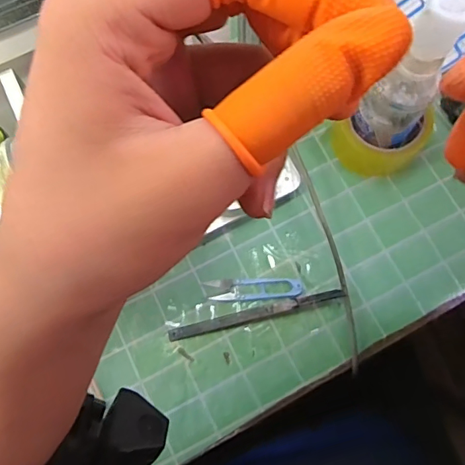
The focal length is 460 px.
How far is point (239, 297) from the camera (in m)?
0.48
